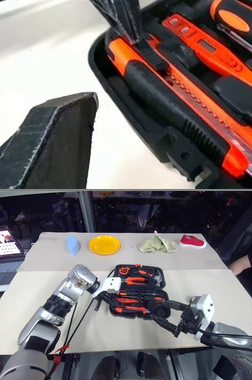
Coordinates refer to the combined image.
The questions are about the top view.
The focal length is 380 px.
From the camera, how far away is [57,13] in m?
0.34

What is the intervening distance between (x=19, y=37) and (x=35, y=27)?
0.02 metres

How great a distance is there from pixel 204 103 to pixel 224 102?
1.3 cm

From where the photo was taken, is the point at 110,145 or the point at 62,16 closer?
the point at 110,145

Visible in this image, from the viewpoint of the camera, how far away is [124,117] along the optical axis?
25.2cm

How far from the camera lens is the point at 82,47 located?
30.7 centimetres

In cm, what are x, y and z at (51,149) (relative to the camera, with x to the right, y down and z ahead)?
(-1.3, 1.0, 7.2)

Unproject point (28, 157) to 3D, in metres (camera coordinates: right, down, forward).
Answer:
(-0.016, 0.010, 0.067)

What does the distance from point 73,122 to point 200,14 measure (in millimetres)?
215

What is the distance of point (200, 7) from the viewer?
0.28 m

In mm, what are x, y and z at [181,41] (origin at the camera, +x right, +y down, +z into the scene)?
(39, -36, 259)

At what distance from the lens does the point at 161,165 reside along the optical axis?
0.730 ft

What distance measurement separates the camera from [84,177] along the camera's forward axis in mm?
91

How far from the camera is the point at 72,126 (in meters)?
0.08

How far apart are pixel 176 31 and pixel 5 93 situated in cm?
13.2

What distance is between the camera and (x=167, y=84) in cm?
23.1

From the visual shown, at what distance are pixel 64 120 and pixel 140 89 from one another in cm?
15.7

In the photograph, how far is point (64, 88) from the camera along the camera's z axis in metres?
0.28
